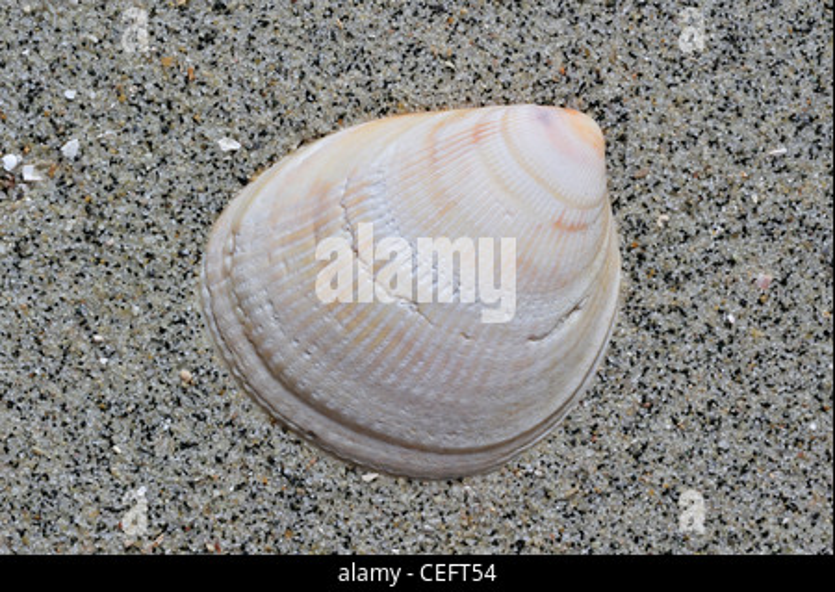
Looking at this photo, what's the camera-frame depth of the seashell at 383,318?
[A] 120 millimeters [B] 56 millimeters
A
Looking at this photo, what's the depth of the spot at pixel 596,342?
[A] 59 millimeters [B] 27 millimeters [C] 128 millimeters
C
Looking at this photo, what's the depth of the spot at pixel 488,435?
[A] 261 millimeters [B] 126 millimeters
B
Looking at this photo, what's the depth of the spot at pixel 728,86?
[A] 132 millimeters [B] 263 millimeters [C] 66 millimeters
A
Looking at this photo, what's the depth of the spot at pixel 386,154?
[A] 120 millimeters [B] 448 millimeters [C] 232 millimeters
A
